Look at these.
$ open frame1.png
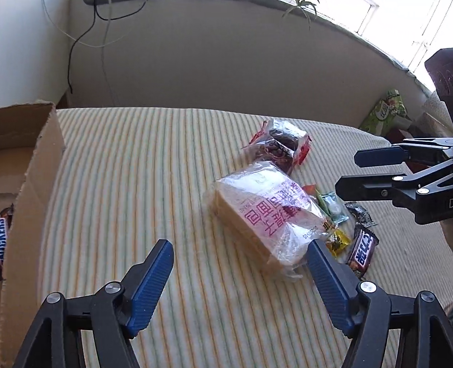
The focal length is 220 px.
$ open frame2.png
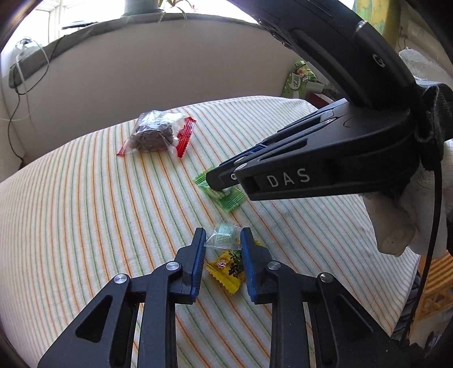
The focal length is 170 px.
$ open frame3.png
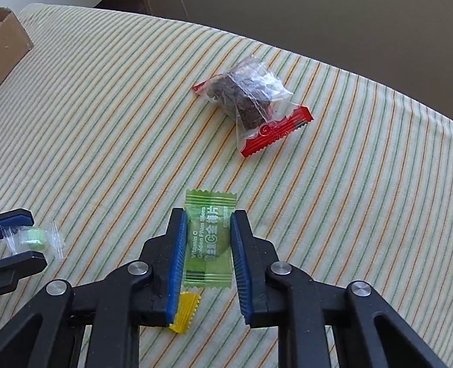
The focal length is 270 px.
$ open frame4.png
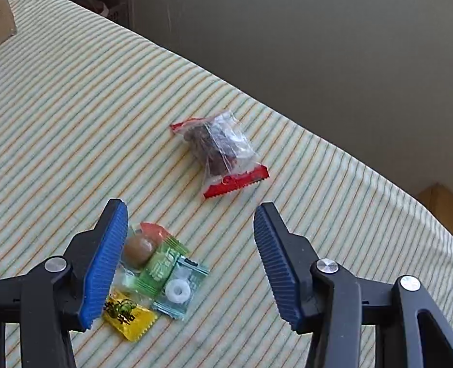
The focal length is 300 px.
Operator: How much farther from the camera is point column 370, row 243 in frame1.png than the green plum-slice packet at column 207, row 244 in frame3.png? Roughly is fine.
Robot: 98 mm
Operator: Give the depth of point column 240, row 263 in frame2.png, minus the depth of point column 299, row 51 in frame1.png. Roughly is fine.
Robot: -457 mm
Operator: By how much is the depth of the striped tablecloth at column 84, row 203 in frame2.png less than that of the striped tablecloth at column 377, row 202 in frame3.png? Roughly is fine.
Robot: 40 mm
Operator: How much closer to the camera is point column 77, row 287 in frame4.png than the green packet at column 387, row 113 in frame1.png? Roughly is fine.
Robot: 675 mm
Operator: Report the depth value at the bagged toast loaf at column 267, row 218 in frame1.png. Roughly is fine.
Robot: 185 mm
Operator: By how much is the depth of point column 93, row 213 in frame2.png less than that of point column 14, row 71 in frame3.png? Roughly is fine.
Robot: 106 mm
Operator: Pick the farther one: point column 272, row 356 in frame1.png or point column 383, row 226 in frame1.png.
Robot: Point column 383, row 226 in frame1.png
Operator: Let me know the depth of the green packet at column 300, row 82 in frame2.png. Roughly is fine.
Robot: 656 mm
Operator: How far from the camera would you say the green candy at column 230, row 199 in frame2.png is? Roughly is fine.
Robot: 152 mm
